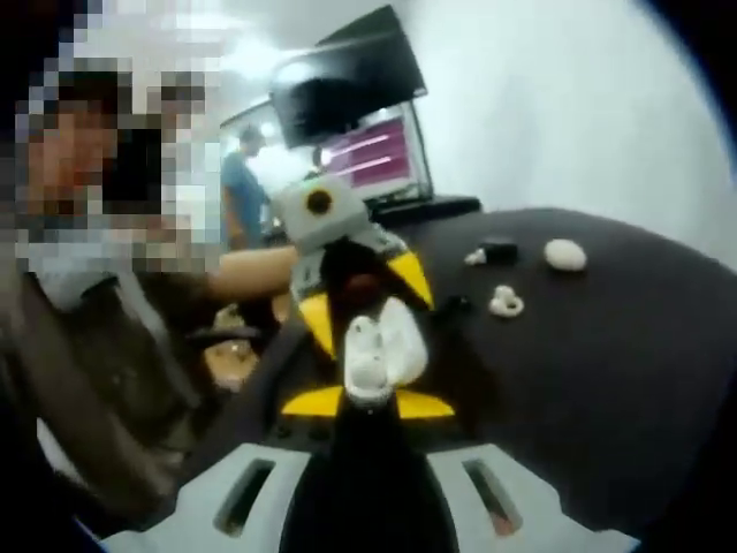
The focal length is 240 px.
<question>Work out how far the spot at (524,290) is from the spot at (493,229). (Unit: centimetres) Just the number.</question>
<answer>30.2</answer>
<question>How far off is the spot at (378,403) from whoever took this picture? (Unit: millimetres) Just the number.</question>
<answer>96</answer>
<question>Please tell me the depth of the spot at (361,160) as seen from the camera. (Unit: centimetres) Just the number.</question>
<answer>77.5</answer>
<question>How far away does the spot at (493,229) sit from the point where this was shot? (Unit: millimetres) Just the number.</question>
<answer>456</answer>
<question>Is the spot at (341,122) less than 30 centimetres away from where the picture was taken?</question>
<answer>nope</answer>
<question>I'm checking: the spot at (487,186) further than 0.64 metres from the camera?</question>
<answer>yep</answer>
